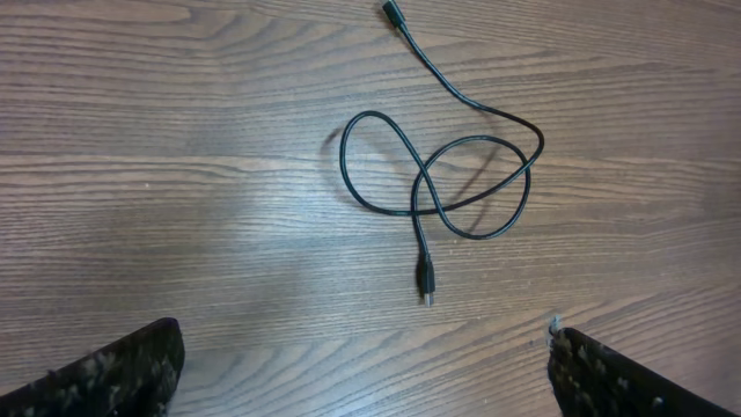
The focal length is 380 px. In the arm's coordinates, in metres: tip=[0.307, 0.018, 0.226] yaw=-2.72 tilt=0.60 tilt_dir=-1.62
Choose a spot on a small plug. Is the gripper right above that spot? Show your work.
Small plug: at (425, 270)
Where the gripper would land: (287, 265)
Offset right in the image ≈ 0.126 m
Offset up in the image ≈ -0.007 m
Image right, in the arm's axes = (cos(yaw), sin(yaw)) = (cos(-2.72), sin(-2.72)) = (-0.912, -0.409)
Image up, in the arm's axes = (-sin(yaw), cos(yaw)) = (0.409, -0.912)
Move = offset right * image right + offset up * image up = 0.126 * (-0.912, -0.409) + (-0.007) * (0.409, -0.912) = (-0.118, -0.045) m
Goal = tip + move = (0.307, 0.018) + (-0.118, -0.045) = (0.189, -0.027) m
Distance to move = sqrt((-0.118)^2 + (-0.045)^2) = 0.126 m
Lined up (within 0.02 m)? 0.126 >= 0.02, so no
